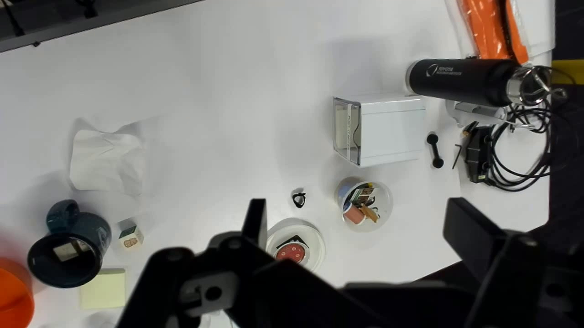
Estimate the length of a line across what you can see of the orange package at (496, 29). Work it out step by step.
Physical span ≈ 9.6 cm
Edge pixels: (473, 37), (516, 23)
Span in the image = √((516 − 473)² + (37 − 23)²) = 45 px
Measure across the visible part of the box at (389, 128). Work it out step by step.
Physical span ≈ 17.8 cm
Edge pixels: (334, 133), (424, 126)
Span in the image = √((424 − 334)² + (133 − 126)²) = 90 px
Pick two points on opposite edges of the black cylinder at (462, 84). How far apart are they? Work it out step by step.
Physical span ≈ 6.9 cm
Edge pixels: (462, 101), (463, 59)
Span in the image = √((463 − 462)² + (101 − 59)²) = 42 px
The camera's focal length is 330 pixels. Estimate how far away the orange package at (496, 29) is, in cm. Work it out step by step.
Depth = focal length × physical span / span in the image = 330 × 9.6 / 45 = 70.4 cm
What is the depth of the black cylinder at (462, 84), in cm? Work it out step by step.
Depth = focal length × physical span / span in the image = 330 × 6.9 / 42 = 54.2 cm
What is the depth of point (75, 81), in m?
0.561
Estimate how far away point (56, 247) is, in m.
0.578
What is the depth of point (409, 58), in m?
0.690
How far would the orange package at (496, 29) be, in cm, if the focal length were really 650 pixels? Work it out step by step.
Depth = focal length × physical span / span in the image = 650 × 9.6 / 45 = 138.7 cm
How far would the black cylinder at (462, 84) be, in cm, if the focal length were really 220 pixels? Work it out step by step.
Depth = focal length × physical span / span in the image = 220 × 6.9 / 42 = 36.1 cm
